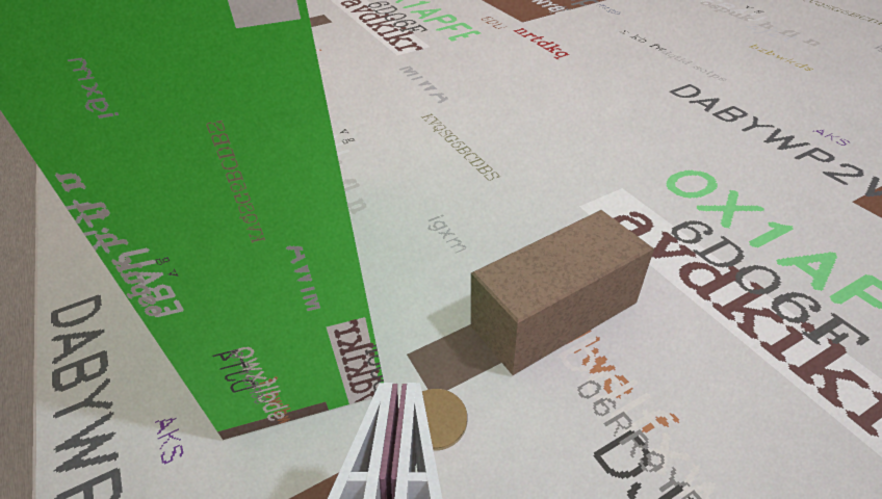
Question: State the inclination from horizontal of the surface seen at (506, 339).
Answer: approximately 90°

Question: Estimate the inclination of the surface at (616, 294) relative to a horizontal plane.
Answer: approximately 90°

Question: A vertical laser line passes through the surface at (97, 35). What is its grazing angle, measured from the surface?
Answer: approximately 0°

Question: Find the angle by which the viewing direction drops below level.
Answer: approximately 44°

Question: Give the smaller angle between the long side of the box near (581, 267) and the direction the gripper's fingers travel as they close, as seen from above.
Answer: approximately 32°

